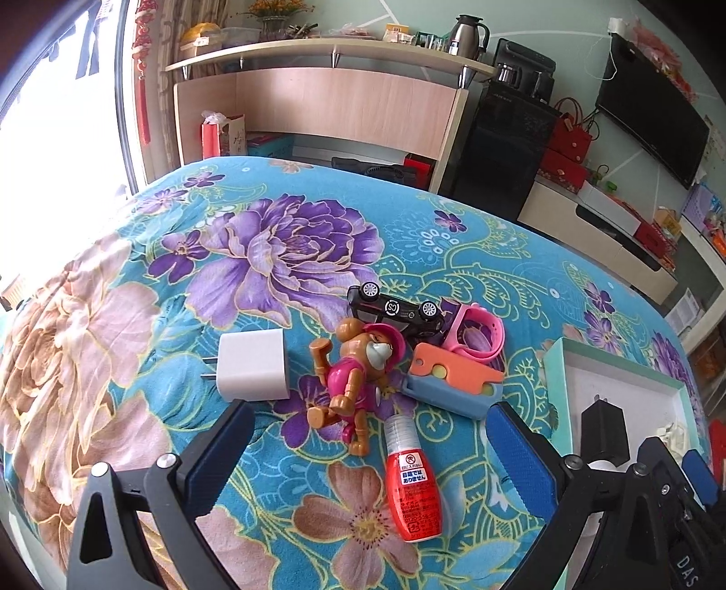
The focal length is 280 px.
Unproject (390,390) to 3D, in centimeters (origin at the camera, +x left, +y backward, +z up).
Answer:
(-1.5, -18.2, -4.7)

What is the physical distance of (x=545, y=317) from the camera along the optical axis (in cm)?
25.3

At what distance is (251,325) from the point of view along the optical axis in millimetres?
194

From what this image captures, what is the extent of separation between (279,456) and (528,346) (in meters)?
0.220

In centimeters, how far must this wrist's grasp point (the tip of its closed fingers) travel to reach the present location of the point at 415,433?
4.5

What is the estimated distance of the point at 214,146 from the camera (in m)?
0.962

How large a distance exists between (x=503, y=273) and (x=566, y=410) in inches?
6.74

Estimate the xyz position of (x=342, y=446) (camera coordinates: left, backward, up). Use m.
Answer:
(0.015, -0.150, -0.073)

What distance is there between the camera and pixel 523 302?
0.852ft

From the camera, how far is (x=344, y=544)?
0.112 m

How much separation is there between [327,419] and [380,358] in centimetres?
4.5

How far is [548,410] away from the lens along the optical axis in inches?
7.28

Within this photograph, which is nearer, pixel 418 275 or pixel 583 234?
pixel 418 275

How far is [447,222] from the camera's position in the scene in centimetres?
32.2

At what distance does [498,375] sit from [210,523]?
206 millimetres

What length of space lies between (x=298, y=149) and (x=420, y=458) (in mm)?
1795

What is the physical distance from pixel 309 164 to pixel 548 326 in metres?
0.411

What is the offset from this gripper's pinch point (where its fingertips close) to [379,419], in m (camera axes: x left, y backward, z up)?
(-0.007, -0.035, -0.027)

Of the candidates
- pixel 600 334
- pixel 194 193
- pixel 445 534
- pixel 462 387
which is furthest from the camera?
pixel 194 193

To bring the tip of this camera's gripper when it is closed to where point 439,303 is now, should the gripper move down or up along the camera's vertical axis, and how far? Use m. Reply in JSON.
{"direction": "up", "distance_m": 0.050}

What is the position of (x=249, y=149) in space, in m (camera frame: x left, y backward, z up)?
(0.626, -1.168, 0.897)

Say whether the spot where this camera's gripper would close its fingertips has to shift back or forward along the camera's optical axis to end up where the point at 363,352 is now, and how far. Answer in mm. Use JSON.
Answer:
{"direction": "forward", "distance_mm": 26}

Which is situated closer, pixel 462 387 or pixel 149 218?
pixel 462 387

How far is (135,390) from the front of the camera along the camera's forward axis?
13.9 cm

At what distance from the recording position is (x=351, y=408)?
0.129m

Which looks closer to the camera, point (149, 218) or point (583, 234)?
point (149, 218)

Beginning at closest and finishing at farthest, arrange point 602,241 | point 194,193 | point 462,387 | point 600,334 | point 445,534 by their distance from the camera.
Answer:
point 445,534, point 462,387, point 600,334, point 194,193, point 602,241
